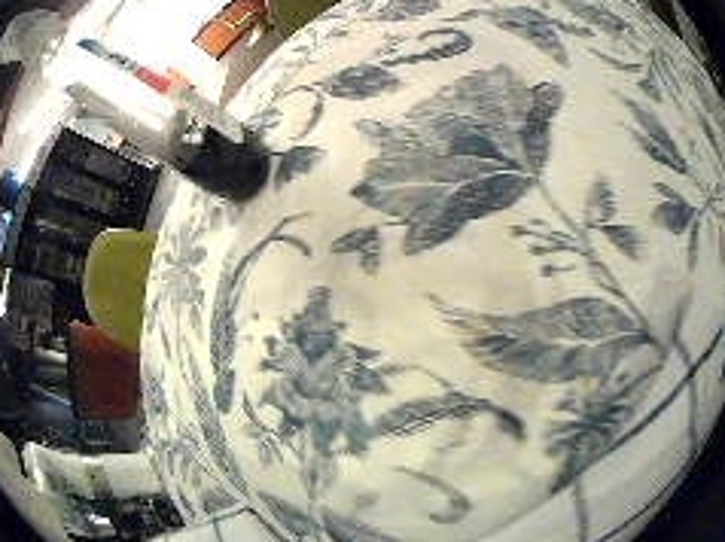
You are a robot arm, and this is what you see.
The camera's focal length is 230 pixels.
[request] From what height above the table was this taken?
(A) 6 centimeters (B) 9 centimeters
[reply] B
